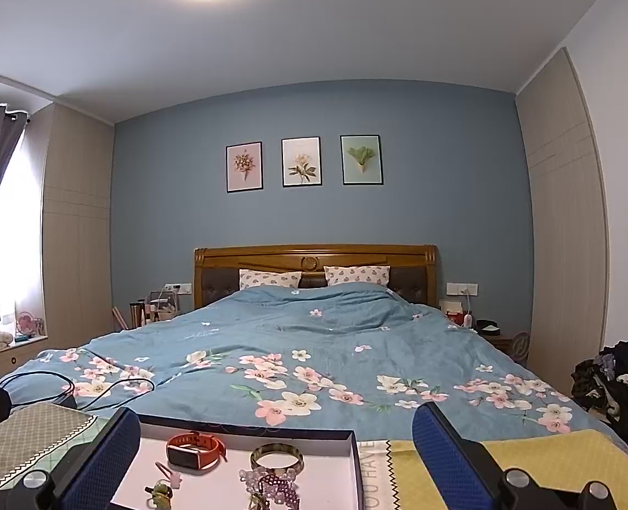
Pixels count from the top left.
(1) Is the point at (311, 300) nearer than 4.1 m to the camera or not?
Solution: yes
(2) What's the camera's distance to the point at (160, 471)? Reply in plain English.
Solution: Seen from the camera, the point at (160, 471) lies at a depth of 0.29 m.
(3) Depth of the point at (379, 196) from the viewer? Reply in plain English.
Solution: The point at (379, 196) appears at a camera distance of 2.42 m.
